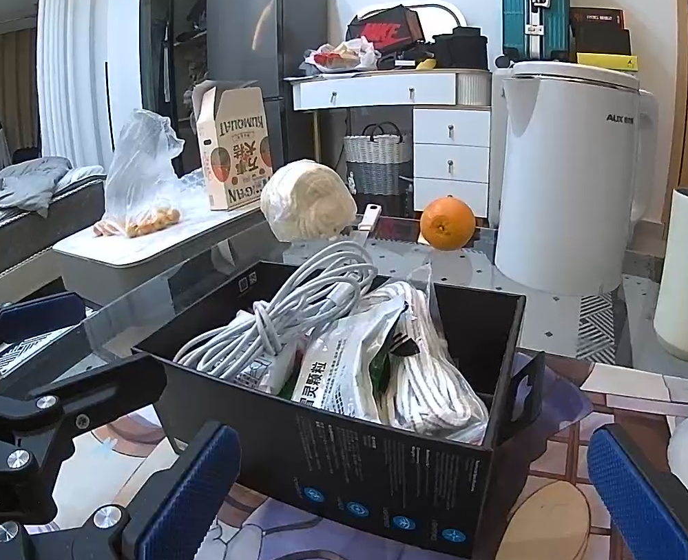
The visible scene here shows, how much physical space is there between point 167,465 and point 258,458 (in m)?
0.08

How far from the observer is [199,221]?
1.05 metres

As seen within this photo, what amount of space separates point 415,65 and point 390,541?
6.193 ft

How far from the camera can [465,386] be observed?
0.17m

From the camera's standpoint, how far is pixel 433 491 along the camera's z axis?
0.451ft

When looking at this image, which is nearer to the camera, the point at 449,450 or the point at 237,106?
the point at 449,450

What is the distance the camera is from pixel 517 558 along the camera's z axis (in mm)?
144

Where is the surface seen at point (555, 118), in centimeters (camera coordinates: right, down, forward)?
(18.1, -14.7, 32.2)

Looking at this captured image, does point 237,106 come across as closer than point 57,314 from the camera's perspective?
No

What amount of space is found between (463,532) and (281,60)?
2.20m

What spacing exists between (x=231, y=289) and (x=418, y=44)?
1945 mm

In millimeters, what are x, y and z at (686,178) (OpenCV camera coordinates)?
(1659, -550, 1547)

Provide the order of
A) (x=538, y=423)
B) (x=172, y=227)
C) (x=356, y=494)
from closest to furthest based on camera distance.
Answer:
(x=356, y=494) < (x=538, y=423) < (x=172, y=227)

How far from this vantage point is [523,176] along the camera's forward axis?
0.37 metres

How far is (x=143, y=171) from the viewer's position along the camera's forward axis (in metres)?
1.03

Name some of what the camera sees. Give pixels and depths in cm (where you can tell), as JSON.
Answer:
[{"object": "white appliance", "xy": [573, 176], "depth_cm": 33.4}, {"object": "coiled white cable", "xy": [284, 315]}, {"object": "black open box", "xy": [394, 474], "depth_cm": 14.1}]

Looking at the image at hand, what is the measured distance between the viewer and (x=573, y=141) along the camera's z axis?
1.053 feet

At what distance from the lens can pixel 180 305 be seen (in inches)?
16.46
